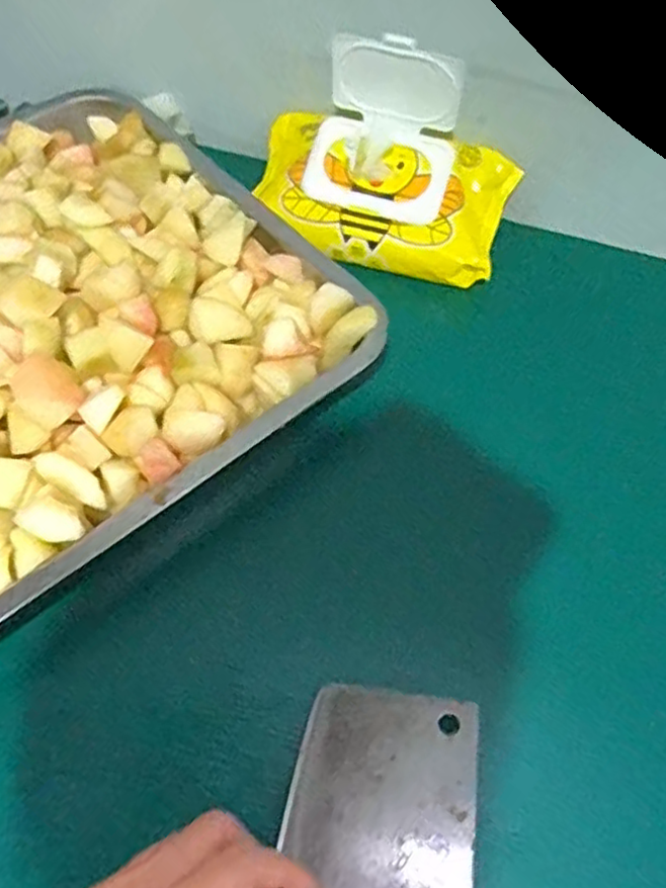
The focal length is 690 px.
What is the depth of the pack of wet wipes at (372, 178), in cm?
45.9
